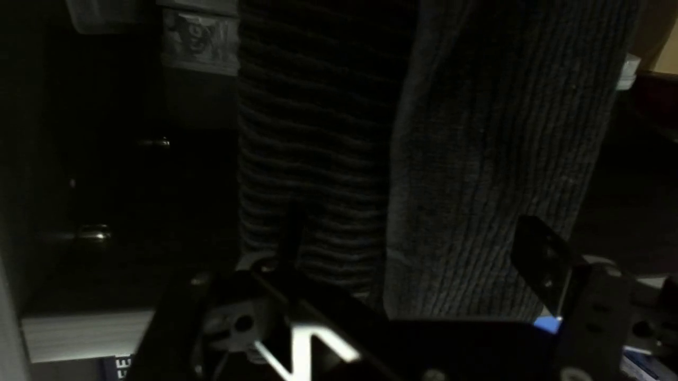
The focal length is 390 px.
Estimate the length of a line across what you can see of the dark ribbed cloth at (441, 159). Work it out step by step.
True size ≈ 13.9 cm
Opposite edges: (240, 159), (595, 159)
Size in pixels = 595 − 240 = 355 px
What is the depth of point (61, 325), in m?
0.171
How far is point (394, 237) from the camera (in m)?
0.160
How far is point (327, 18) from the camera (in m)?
0.130
